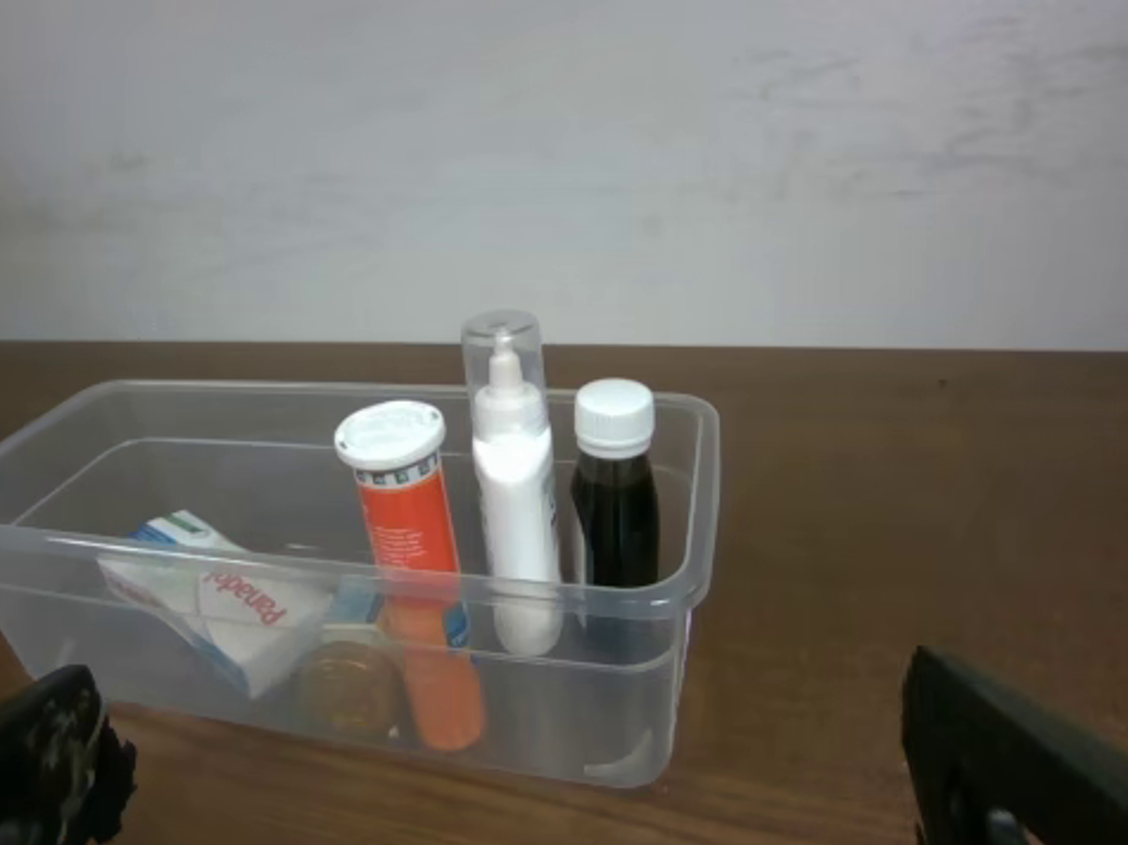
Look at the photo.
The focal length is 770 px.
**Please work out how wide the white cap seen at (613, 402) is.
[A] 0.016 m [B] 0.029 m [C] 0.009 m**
B

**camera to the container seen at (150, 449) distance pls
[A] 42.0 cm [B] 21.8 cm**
A

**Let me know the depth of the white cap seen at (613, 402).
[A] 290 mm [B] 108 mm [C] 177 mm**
A

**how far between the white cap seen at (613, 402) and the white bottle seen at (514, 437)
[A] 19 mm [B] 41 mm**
B

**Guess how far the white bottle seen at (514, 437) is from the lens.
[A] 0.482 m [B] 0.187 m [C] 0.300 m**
C

